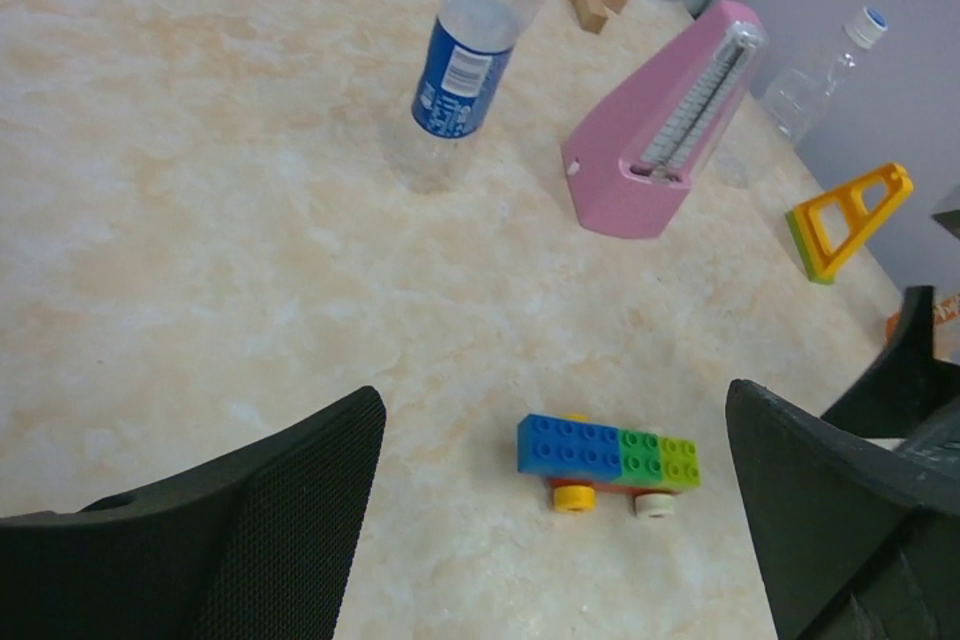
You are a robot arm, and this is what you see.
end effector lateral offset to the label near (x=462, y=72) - 60 millimeters left.
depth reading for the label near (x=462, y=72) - 365 millimeters.
